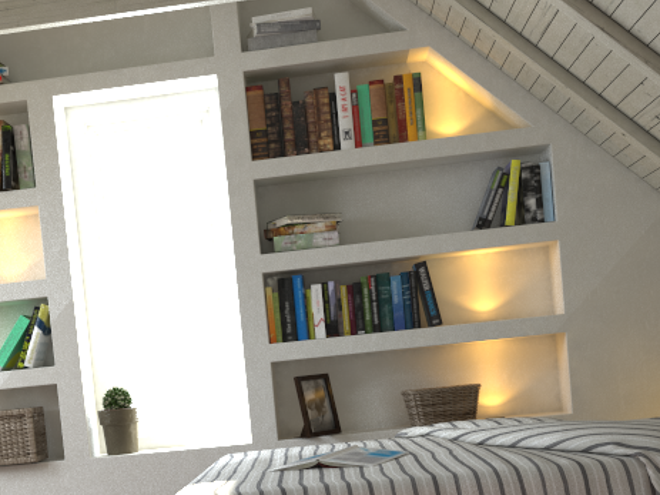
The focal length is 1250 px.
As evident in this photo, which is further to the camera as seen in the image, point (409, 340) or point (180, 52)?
point (180, 52)

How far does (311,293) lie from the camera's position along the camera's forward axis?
459 cm

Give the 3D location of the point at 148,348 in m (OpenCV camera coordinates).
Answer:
(-0.71, 0.39, 4.89)

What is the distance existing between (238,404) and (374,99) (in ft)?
3.95

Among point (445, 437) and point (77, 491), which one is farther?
point (77, 491)

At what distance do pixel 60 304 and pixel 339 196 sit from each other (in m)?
1.11

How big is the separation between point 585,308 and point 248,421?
127 cm

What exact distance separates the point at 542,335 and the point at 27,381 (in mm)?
1898

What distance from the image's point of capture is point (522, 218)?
4665 millimetres

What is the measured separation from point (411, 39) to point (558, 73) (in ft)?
2.24

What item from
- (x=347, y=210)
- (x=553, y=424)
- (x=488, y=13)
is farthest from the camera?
(x=347, y=210)

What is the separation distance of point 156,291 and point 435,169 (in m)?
1.15

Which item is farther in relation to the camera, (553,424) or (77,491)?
(77,491)

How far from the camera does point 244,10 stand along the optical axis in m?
4.85

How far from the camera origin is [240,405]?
15.5ft

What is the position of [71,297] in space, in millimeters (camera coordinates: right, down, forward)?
(-940, 174, 4553)

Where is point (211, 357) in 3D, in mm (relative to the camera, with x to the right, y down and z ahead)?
(-458, 423, 4890)

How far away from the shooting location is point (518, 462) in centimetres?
273

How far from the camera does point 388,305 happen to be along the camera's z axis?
15.1ft

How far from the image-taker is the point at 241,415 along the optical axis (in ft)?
15.5

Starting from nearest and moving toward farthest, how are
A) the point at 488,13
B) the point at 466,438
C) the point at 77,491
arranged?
the point at 466,438 → the point at 488,13 → the point at 77,491

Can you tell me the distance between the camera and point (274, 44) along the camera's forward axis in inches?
183

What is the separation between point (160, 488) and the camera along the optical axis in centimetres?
449
